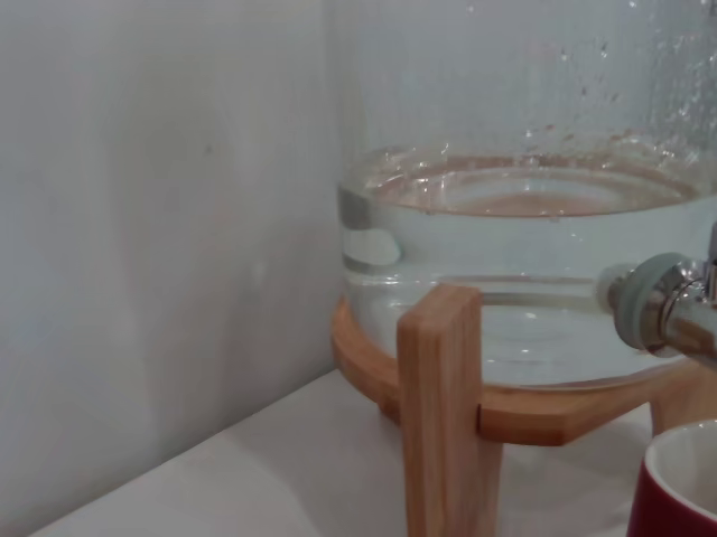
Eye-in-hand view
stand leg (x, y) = [443, 414]
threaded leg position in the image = No threaded leg in view
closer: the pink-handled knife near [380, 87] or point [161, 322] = No pink-handled knife in this image
